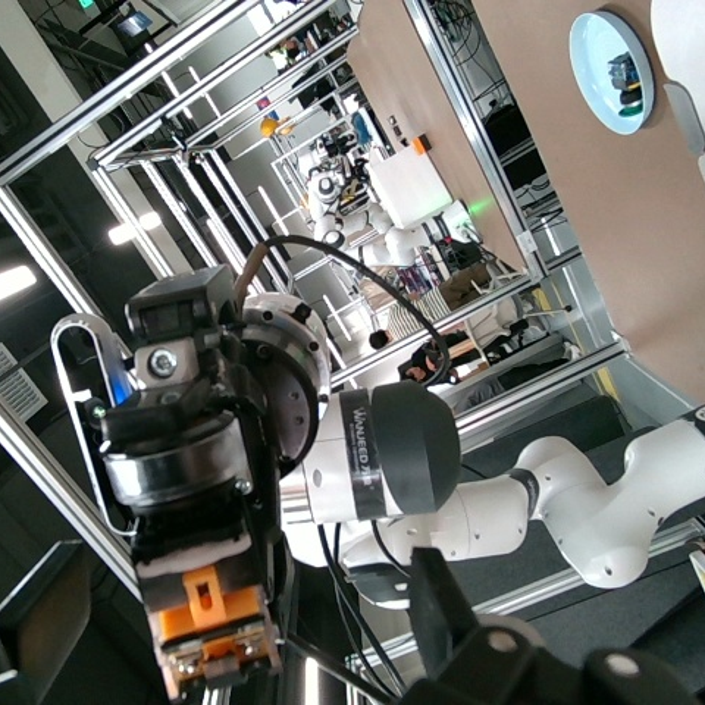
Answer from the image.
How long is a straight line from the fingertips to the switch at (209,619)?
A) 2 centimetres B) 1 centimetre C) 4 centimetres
A
